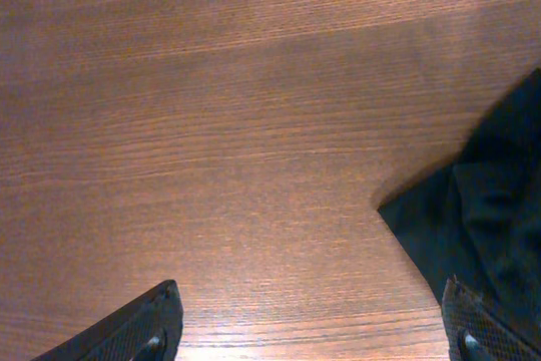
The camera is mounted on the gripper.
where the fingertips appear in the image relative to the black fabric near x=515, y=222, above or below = below
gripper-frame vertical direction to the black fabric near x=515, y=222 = down
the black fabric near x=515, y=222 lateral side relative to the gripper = right
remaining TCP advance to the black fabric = 15.4 cm
